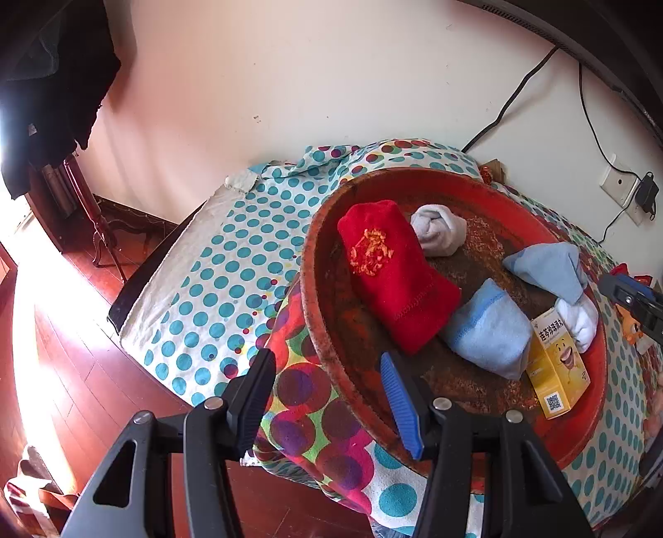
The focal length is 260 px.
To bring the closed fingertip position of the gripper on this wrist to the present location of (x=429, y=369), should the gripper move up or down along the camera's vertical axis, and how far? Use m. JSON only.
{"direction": "down", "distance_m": 0.024}

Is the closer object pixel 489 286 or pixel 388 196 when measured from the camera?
pixel 489 286

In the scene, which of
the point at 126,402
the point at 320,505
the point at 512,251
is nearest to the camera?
the point at 512,251

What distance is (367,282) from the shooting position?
16.4 centimetres

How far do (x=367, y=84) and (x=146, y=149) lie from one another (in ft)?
2.707

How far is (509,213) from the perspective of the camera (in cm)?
26.0

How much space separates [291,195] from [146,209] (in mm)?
971

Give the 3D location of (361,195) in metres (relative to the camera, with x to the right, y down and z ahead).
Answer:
(0.033, -0.087, 0.232)

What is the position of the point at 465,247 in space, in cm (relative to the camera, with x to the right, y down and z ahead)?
(14.6, -4.1, 24.0)

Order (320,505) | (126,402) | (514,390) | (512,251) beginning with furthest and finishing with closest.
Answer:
1. (126,402)
2. (320,505)
3. (512,251)
4. (514,390)

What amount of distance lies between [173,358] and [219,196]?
36.4 centimetres

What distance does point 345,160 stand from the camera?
446 mm

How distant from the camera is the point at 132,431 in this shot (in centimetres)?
5.2

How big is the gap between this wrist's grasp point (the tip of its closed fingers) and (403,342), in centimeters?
5.5

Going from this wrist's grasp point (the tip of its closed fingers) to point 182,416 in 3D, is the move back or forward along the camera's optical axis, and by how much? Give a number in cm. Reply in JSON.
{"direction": "back", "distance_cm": 6.1}

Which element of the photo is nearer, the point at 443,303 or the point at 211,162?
the point at 443,303

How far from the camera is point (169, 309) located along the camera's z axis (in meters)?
0.336

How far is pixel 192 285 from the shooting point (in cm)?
36.5

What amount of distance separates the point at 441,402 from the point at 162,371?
0.344 m

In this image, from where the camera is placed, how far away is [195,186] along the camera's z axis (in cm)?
72.4

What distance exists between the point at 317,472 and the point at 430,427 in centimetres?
10.0

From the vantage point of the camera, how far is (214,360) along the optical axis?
0.300m

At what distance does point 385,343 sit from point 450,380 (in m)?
0.056

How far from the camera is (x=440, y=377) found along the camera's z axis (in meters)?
0.158

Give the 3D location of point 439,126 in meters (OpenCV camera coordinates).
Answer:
(0.198, -0.281, 0.352)

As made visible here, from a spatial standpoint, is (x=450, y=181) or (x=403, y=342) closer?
(x=403, y=342)

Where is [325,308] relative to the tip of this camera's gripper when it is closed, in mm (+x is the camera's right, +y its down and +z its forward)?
(-1, -19, 52)
